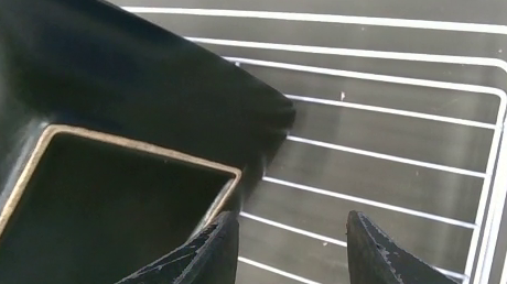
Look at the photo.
Input: So is the dish rack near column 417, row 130 left of the fingers, or right of them? Use a full sentence.
Output: Aligning the TCP with the dish rack requires a shift to the right.
Input: 20cm forward along the gripper axis — would that still leave it short of the dish rack? Answer yes or no.
Output: No
